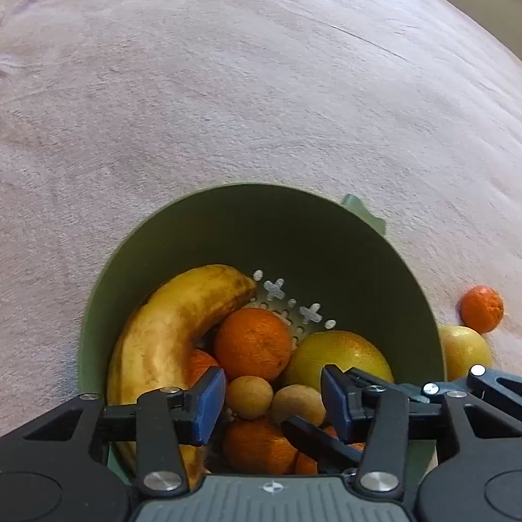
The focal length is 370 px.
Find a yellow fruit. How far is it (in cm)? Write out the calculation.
Position in the image: (345, 349)
Opposite edges: (288, 365), (381, 353)
Apparent size = √((381 − 288)² + (365 − 353)²) = 94 px
Actual size ≈ 5.7 cm
Depth = focal length × actual size ÷ apparent size = 370 × 5.7 ÷ 94 = 22.4 cm
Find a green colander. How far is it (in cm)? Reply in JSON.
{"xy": [320, 261], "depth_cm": 24.4}
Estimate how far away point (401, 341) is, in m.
0.226
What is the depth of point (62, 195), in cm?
23.1
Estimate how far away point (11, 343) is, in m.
0.186
